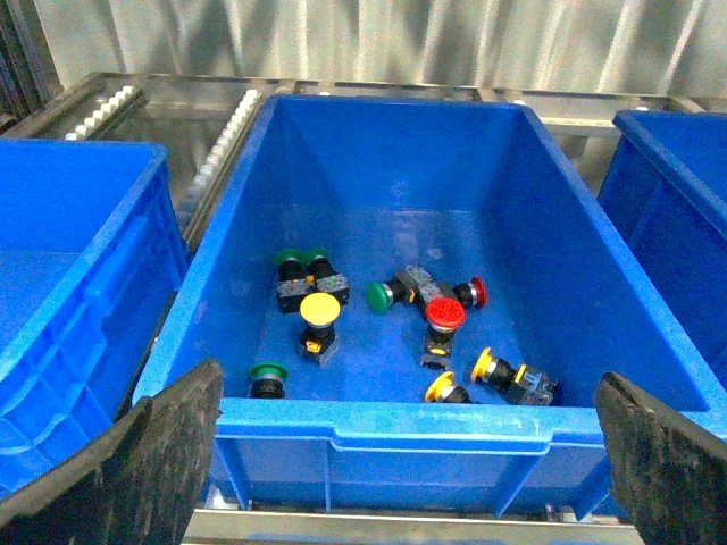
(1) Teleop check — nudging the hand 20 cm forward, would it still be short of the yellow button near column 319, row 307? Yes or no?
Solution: Yes
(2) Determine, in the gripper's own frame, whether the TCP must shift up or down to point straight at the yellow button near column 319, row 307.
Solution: Down
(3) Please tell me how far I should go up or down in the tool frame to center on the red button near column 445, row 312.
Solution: Down 18.0 cm
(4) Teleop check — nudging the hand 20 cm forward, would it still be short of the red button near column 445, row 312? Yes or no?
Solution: Yes
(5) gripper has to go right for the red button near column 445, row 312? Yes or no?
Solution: Yes
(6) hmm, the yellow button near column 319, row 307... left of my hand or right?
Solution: Left
